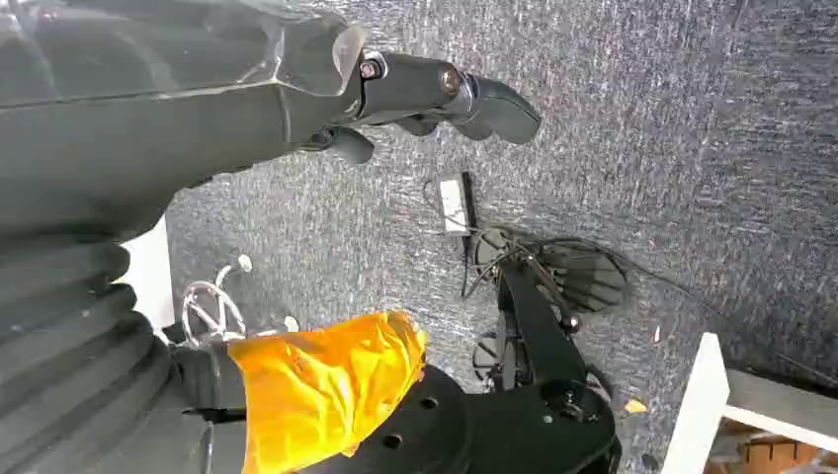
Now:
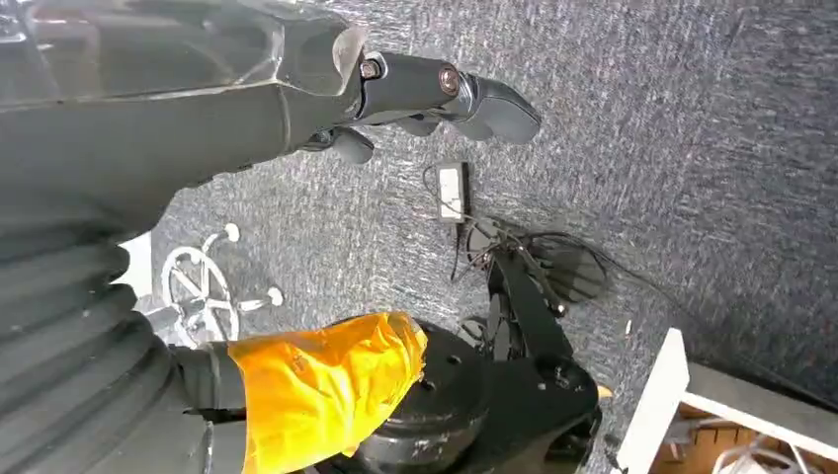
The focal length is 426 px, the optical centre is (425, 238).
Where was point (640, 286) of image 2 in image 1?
[666, 289]
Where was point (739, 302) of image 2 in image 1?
[781, 299]
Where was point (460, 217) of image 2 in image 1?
[465, 230]
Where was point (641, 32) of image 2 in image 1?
[638, 15]
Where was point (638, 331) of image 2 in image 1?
[669, 338]
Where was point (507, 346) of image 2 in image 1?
[514, 369]
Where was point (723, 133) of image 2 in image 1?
[741, 114]
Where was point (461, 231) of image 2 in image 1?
[469, 244]
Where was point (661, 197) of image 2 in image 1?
[678, 189]
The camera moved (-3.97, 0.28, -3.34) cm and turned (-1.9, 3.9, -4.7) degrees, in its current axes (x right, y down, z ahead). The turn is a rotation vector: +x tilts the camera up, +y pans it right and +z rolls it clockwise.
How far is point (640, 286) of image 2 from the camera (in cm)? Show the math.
Same point in image 1: (666, 289)
Lens distortion: small
Without the rotation = (666, 289) rotated by (1.9, -3.9, 4.7) degrees = (624, 291)
Disparity in x = 624 - 640 = -16 px
Pixels from centre = 624 - 425 = 199 px
Depth = (focal length · move right - pixels from centre · move ahead) / disparity = (426 · (-3.97) - 199 · (-3.34)) / (-16) = (-1691.22 - (-664.66)) / (-16) = -1026.56 / (-16) = 64.2 cm
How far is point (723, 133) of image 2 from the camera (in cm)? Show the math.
Same point in image 1: (741, 114)
Lens distortion: small
Without the rotation = (741, 114) rotated by (1.9, -3.9, 4.7) degrees = (710, 129)
Disparity in x = 710 - 723 = -13 px
Pixels from centre = 710 - 425 = 285 px
Depth = (focal length · move right - pixels from centre · move ahead) / disparity = (426 · (-3.97) - 285 · (-3.34)) / (-13) = (-1691.22 - (-951.9)) / (-13) = -739.32 / (-13) = 56.9 cm
